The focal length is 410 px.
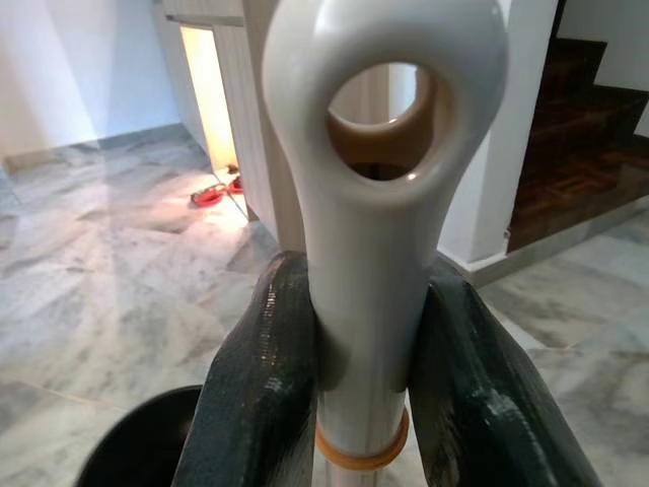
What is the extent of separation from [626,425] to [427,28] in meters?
1.110

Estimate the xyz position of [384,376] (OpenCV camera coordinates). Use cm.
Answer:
(1.0, 2.5, 7.7)

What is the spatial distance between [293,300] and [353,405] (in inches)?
1.02

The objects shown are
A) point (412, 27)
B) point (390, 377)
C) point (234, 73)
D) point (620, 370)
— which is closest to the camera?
point (412, 27)

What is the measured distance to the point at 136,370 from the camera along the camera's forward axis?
3.537 ft

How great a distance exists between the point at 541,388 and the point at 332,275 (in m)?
0.039

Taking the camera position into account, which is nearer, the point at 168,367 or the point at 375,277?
the point at 375,277

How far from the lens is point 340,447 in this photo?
96 mm

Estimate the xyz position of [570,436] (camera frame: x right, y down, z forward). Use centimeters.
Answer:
(3.5, 2.9, 6.1)

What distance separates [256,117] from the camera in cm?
118.9

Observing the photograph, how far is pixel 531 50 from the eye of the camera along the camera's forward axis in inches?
36.64

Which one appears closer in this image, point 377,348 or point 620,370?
point 377,348

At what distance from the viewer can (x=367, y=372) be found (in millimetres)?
77

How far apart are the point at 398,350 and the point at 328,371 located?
0.015 meters

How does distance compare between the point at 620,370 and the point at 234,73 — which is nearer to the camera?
the point at 620,370

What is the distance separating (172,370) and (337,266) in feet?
3.736

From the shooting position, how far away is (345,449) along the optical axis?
96 mm

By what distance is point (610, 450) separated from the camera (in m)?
0.845

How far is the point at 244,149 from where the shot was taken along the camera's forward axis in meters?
1.420

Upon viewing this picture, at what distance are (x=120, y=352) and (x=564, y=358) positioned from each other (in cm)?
116.1

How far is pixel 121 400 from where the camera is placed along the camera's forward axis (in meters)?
1.004

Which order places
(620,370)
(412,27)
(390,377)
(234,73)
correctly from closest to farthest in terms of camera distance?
(412,27) → (390,377) → (620,370) → (234,73)

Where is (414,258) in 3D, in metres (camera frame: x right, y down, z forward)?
(0.012, 0.002, 0.061)
